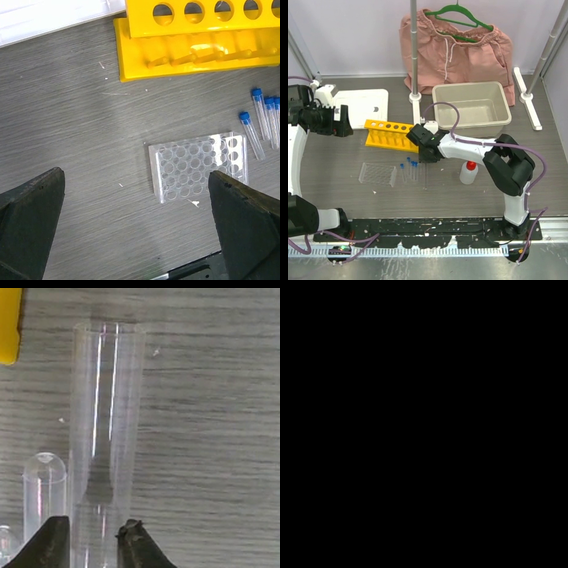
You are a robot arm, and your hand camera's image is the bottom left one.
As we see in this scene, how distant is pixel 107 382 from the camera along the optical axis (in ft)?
0.483

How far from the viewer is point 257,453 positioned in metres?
0.153

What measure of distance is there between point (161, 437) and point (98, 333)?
34 millimetres

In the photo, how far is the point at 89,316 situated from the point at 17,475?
0.052 metres

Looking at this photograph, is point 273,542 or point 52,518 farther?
point 273,542

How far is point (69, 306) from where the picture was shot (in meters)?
0.141

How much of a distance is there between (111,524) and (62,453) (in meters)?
0.027

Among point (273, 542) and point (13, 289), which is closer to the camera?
point (13, 289)

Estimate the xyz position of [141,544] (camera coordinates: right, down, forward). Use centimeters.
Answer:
(0.0, 2.6, 11.8)

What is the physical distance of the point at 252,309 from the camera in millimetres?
140

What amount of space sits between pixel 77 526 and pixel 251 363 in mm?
70

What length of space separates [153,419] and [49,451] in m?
0.032

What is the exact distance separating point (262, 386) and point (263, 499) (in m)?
0.034

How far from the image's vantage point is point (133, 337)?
14.3 cm

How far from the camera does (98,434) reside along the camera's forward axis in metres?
0.152

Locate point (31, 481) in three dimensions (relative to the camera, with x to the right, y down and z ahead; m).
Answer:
(-0.033, 0.016, 0.157)

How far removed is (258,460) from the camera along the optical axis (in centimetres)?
15.3

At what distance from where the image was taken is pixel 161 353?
0.144 metres

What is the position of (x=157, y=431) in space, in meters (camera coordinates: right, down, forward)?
(0.005, 0.001, 0.152)

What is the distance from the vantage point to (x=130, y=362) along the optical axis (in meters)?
0.145
